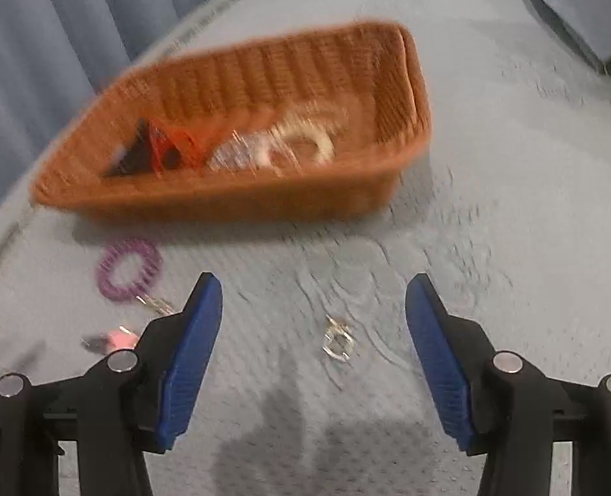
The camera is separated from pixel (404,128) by 21 centimetres.
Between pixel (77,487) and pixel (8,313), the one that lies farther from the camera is pixel (8,313).
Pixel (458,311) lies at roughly 20 centimetres from the camera.
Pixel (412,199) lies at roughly 25 centimetres from the camera.
